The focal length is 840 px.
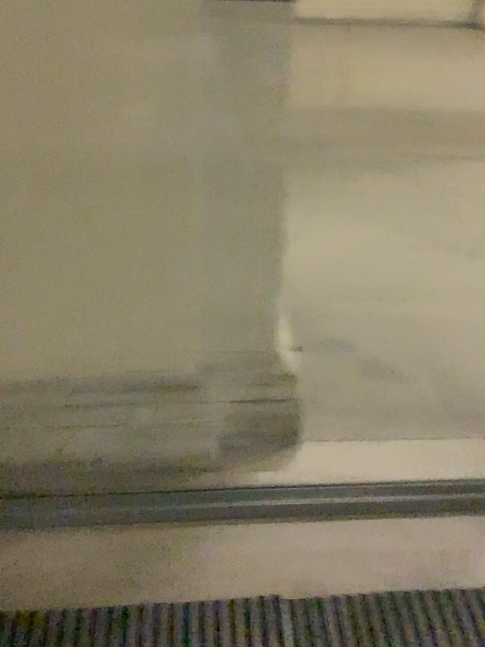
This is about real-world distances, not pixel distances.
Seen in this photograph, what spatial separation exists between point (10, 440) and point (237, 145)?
0.96 metres

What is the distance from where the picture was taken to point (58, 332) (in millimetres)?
2176

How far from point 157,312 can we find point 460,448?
947 mm

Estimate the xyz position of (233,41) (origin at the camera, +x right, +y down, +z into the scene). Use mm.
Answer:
(-23, -648, 1902)

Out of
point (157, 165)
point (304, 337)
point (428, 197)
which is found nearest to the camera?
point (157, 165)

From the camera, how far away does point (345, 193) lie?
418 cm

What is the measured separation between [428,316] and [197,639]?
1.62 metres

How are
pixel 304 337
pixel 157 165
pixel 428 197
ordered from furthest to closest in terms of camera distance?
pixel 428 197, pixel 304 337, pixel 157 165

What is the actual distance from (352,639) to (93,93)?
130 centimetres

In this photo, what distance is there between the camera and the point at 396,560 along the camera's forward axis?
201 cm

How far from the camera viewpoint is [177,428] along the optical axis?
2.29 m

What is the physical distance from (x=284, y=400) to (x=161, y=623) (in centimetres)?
74

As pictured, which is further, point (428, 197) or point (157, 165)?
point (428, 197)

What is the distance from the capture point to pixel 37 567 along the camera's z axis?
6.51 ft

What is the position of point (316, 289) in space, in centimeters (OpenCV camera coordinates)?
(29, -13, 325)

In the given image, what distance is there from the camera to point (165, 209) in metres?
2.04

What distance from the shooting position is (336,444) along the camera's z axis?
7.87 feet

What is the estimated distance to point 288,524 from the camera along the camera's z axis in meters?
2.09

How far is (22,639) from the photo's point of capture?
182cm

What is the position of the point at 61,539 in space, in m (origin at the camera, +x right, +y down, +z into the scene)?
(-0.42, 0.50, 2.05)

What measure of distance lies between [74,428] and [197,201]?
2.25 feet
